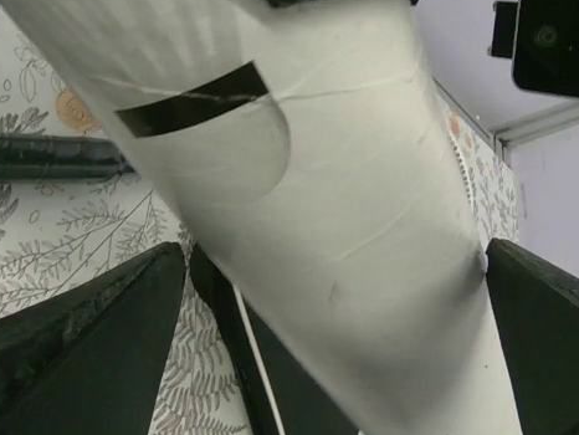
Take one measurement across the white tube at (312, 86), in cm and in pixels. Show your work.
Actual size: about 5.9 cm
Endpoints: (169, 205), (409, 6)
Size in pixels = sqrt((409 - 169)^2 + (205 - 6)^2) = 312 px
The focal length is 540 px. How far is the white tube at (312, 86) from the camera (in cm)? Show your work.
Distance from the camera = focal length * actual size / size in pixels = 540 * 5.9 / 312 = 10.2 cm
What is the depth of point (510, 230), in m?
0.79
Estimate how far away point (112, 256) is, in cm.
31.5
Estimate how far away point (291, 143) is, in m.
0.09
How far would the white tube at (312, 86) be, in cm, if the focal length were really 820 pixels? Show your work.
Distance from the camera = focal length * actual size / size in pixels = 820 * 5.9 / 312 = 15.5 cm
